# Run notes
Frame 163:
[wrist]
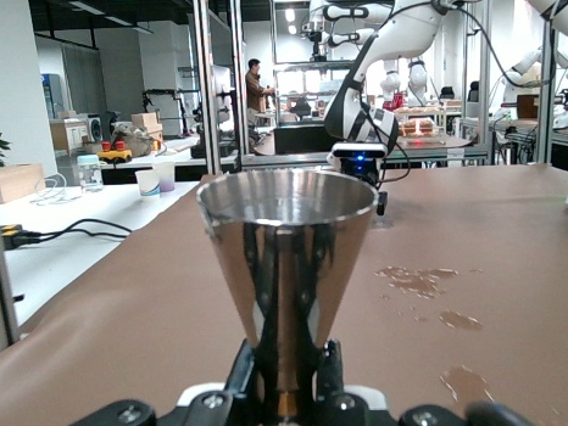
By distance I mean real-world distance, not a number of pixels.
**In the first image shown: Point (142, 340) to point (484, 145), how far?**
207.2 centimetres

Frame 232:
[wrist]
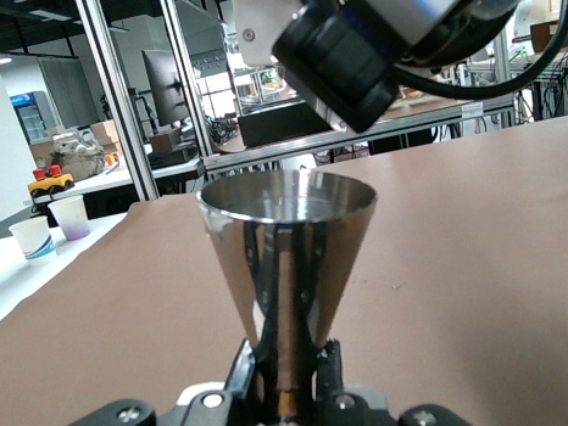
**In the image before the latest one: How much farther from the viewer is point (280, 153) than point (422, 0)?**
133.3 centimetres

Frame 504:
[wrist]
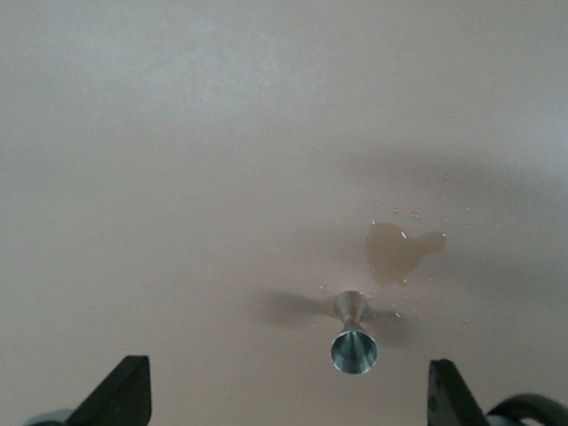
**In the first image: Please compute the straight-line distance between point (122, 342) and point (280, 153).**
176.2 centimetres

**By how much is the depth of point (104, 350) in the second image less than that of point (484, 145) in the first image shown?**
169.3 centimetres

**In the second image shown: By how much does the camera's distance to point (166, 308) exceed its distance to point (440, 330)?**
18.7 centimetres

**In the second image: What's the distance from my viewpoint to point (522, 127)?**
110.5 centimetres

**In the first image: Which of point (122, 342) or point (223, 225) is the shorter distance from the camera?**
point (223, 225)

